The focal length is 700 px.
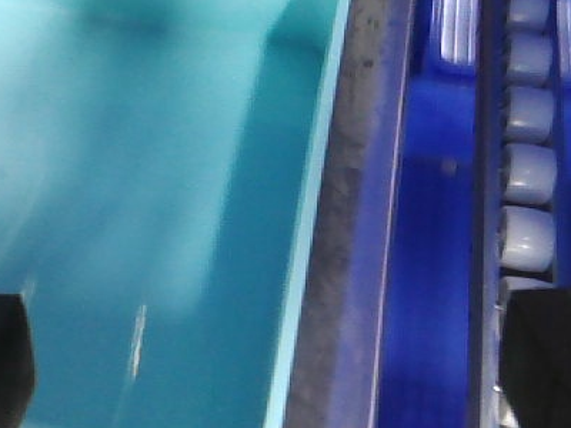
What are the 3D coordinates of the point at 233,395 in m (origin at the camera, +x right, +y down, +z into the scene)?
(-0.022, 0.075, 0.301)

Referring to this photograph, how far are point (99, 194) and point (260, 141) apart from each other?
0.082m

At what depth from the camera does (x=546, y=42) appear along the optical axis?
1.340 feet

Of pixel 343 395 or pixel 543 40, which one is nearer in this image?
pixel 343 395

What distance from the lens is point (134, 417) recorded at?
0.293 meters

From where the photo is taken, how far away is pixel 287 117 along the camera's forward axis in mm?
352

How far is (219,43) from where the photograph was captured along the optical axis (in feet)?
1.224

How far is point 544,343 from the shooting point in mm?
101

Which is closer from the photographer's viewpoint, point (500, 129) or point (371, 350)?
point (371, 350)

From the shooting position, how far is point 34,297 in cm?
31.3

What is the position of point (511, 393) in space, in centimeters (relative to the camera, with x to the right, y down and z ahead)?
(3.5, 2.7, 11.5)

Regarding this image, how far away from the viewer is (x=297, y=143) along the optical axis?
0.344 metres

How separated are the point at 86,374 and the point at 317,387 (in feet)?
0.316

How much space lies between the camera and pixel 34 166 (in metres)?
0.341

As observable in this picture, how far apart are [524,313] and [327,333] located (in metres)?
0.191

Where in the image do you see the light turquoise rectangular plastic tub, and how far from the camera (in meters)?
(57, 111), 0.356 meters

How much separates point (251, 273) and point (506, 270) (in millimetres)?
123
